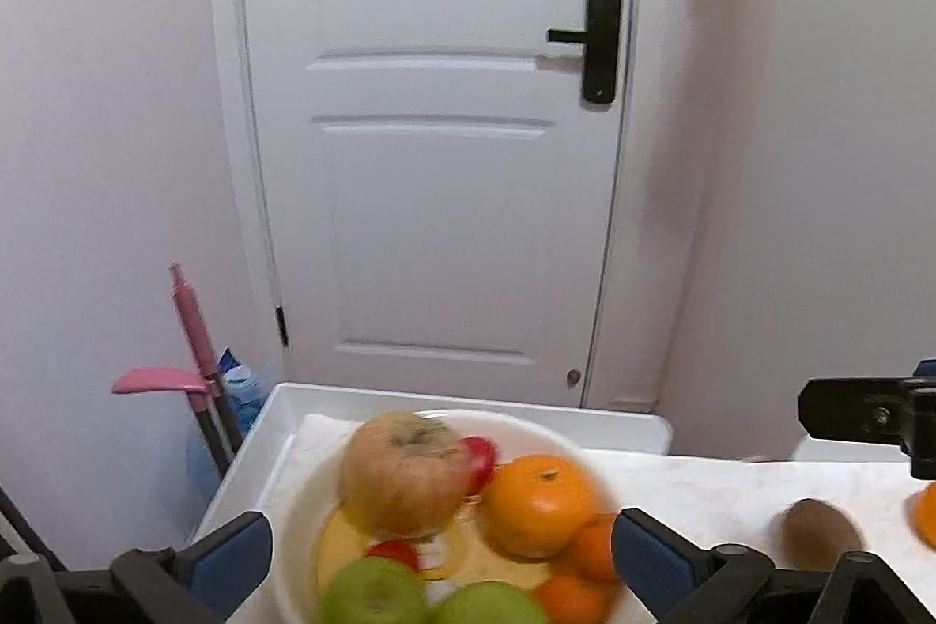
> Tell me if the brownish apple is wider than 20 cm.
No.
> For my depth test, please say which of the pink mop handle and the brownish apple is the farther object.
The pink mop handle.
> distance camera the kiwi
30.0 cm.
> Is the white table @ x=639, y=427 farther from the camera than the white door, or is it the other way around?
The white door.
